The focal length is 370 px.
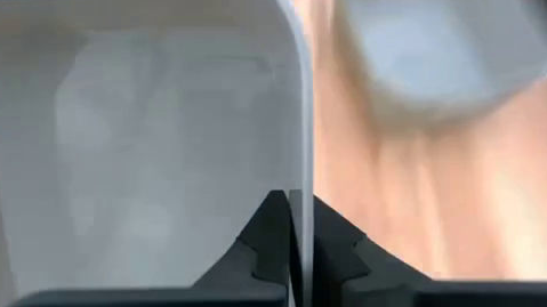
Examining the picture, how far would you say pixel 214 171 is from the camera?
0.17 metres

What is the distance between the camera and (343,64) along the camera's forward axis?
1.302 feet

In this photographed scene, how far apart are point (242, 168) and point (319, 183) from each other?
0.19 meters

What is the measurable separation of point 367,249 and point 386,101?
0.960 ft

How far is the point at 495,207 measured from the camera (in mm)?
337

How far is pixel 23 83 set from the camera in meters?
0.17

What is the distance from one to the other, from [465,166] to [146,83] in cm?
30.5

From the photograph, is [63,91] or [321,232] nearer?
[321,232]

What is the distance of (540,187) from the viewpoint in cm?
34.1

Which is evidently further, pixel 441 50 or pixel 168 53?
pixel 441 50

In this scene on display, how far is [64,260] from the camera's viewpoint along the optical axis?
170 mm

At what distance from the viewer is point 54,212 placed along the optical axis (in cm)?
17.0

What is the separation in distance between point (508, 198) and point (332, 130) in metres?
0.17

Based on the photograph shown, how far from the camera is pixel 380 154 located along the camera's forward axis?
1.177 ft

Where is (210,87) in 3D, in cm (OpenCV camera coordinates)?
(-2.9, -3.0, 16.6)

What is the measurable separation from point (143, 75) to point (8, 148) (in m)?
0.08

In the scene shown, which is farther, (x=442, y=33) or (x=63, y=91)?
(x=442, y=33)

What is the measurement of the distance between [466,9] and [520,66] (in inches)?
3.38

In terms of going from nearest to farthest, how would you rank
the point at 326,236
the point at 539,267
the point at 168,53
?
the point at 326,236, the point at 168,53, the point at 539,267

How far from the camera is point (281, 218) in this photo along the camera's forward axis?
0.08 metres

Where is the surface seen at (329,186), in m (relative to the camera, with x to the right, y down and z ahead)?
(0.052, 0.031, 0.349)

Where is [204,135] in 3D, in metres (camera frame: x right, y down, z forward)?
(-0.032, -0.008, 0.166)

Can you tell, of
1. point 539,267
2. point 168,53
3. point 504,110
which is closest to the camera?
point 168,53
